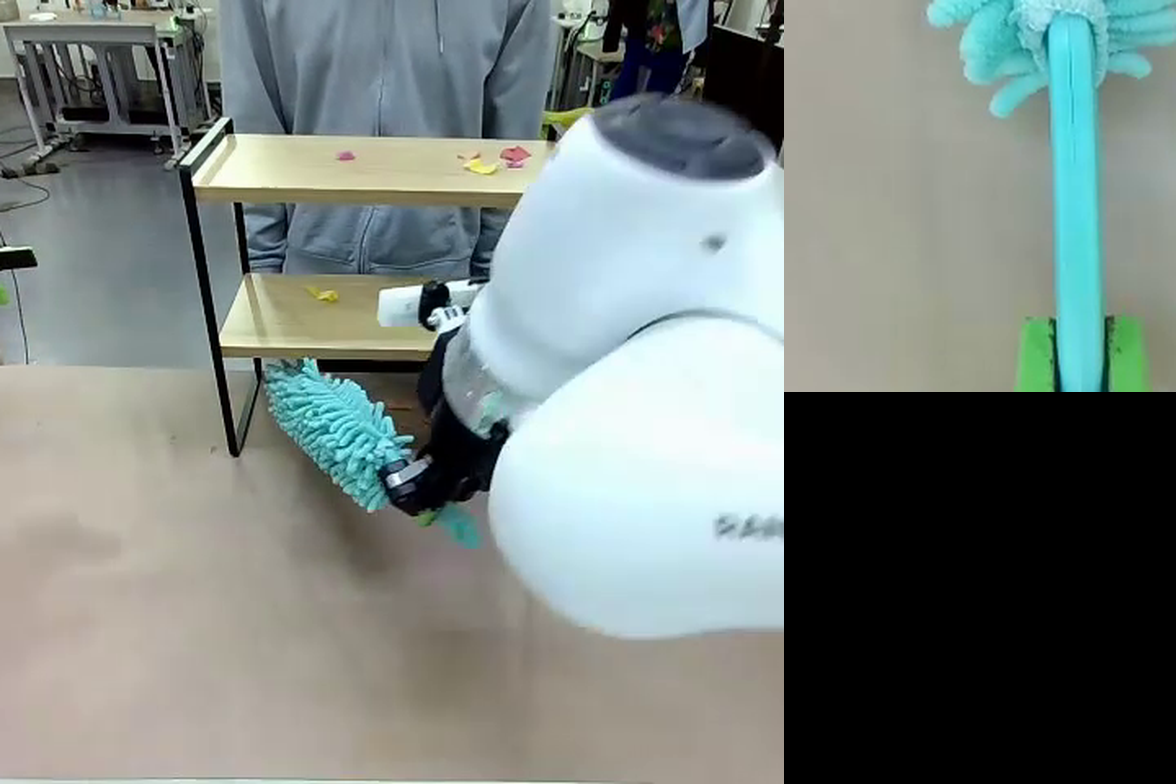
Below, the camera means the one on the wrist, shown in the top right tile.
measured distance the handle at column 1078, row 200 to the spot at pixel column 836, row 130 = 22.7 cm
direct distance the spot at pixel column 1167, row 193–the spot at pixel column 887, row 101 = 14.0 cm
depth of the handle at column 1078, row 200 = 13.3 cm
3D dist the spot at pixel column 845, row 51 to the spot at pixel column 993, row 354 = 16.4 cm
camera depth of the spot at pixel column 1080, row 327 = 13.0 cm
measured depth of the spot at pixel column 836, row 130 = 33.9 cm
straight-line distance the spot at pixel column 1080, row 327 to the spot at pixel column 883, row 135 = 22.2 cm
